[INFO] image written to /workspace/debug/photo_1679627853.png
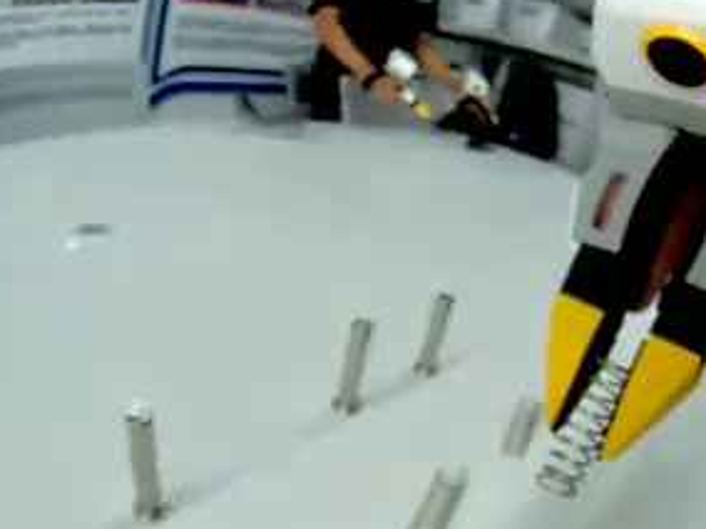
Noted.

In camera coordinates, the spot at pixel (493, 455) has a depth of 28.2 cm.
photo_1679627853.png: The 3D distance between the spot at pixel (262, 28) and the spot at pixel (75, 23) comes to 92.5 cm.
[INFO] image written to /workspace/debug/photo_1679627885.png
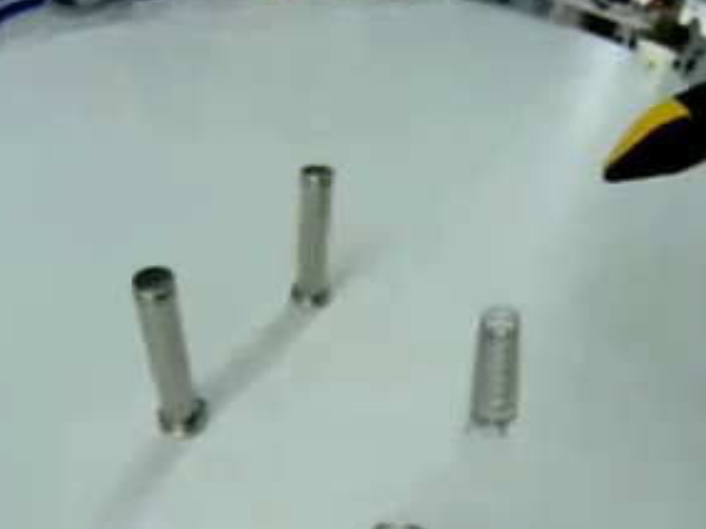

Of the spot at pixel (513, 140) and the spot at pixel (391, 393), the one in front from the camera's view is the spot at pixel (391, 393).
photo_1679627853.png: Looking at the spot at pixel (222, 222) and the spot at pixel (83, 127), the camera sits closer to the spot at pixel (222, 222).
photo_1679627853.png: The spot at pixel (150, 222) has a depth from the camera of 52.9 cm.
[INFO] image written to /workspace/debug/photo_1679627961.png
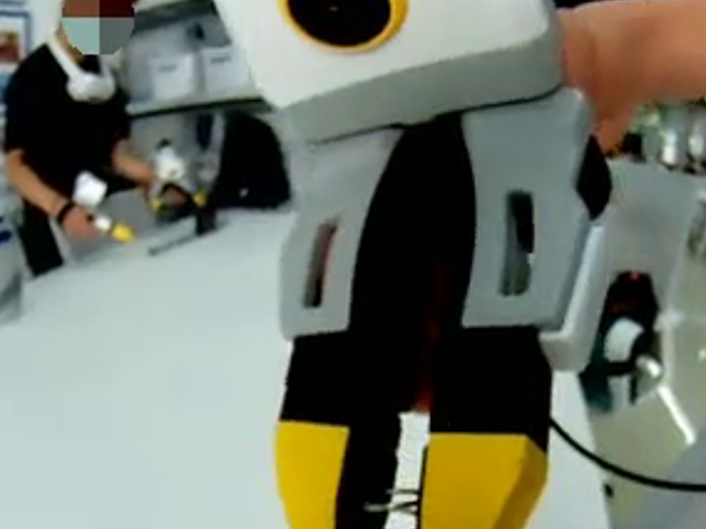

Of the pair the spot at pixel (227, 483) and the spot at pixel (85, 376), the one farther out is the spot at pixel (85, 376).
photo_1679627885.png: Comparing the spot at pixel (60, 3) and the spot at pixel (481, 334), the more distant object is the spot at pixel (60, 3).
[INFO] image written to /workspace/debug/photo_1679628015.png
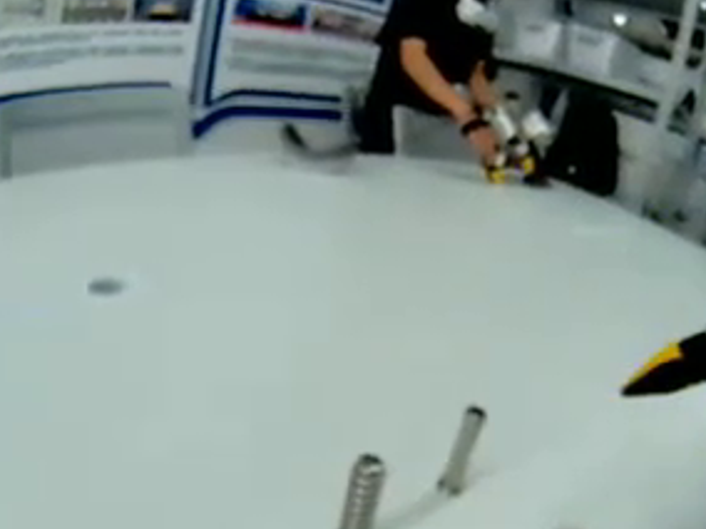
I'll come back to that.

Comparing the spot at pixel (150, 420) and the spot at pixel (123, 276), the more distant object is the spot at pixel (123, 276).
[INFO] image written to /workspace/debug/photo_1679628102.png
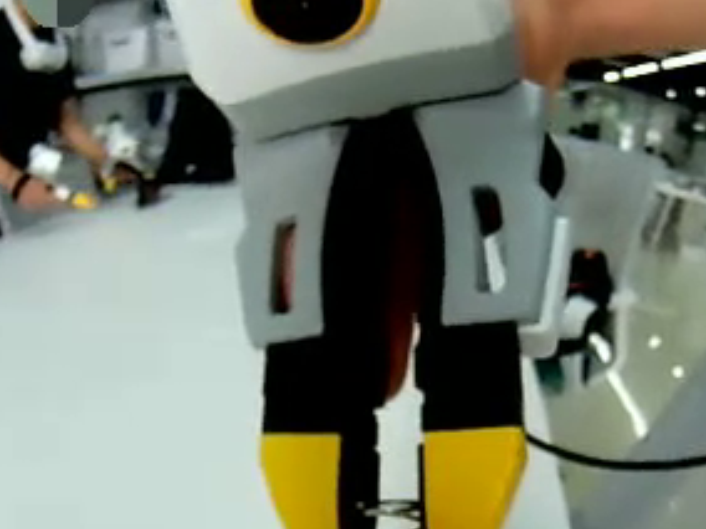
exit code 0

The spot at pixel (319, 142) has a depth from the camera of 13.6 cm.
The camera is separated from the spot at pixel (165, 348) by 52.7 cm.
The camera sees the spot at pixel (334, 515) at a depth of 10.1 cm.
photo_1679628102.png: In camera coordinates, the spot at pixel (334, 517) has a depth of 10.1 cm.
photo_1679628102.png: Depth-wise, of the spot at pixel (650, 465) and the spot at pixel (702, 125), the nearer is the spot at pixel (650, 465).
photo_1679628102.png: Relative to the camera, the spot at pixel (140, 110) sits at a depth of 287.7 cm.
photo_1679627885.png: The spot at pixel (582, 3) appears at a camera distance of 440.3 cm.
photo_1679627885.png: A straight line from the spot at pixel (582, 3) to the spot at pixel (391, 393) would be 546.5 cm long.
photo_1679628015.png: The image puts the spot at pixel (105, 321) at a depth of 40.1 cm.
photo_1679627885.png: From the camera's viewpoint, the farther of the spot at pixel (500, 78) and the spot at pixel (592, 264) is the spot at pixel (500, 78).
